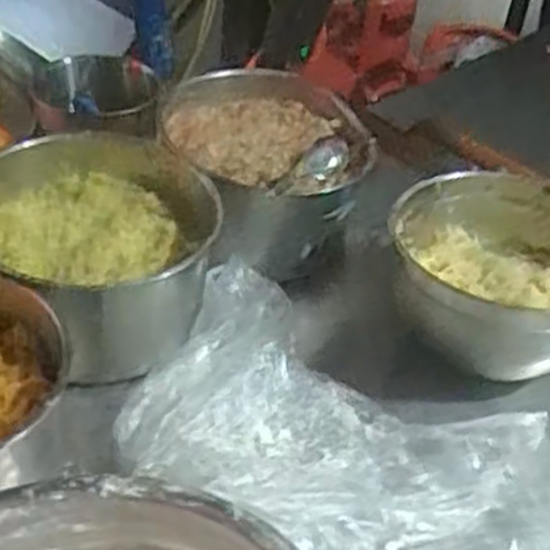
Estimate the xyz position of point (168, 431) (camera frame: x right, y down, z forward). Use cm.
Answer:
(-7.8, 11.4, 67.6)

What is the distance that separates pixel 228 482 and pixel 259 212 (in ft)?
0.855

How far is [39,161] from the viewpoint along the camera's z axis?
0.841 meters

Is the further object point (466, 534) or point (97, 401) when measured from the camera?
point (97, 401)

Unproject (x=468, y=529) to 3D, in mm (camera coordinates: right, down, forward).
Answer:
(142, 188, 683)

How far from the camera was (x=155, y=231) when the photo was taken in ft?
2.661

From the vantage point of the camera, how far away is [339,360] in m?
0.802

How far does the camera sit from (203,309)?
0.781 metres

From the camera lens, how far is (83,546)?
55.8 cm

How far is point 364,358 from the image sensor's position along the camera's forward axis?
0.806 meters

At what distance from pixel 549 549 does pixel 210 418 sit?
0.886 ft

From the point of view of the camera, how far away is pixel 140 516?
1.800ft

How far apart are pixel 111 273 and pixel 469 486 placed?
1.088 ft

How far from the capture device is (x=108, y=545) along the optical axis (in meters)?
0.558

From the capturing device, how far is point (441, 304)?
749mm

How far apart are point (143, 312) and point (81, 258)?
0.081 m

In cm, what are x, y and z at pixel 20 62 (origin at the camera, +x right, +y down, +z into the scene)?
(-34.5, -28.7, 125.7)

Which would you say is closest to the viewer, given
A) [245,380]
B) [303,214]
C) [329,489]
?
[329,489]

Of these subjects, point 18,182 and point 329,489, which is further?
point 18,182

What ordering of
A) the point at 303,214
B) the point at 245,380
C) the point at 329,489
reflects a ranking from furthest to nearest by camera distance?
1. the point at 303,214
2. the point at 245,380
3. the point at 329,489

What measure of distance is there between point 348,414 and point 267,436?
0.078 metres

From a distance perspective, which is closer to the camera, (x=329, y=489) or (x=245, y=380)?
(x=329, y=489)

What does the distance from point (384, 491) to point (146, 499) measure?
0.223 meters
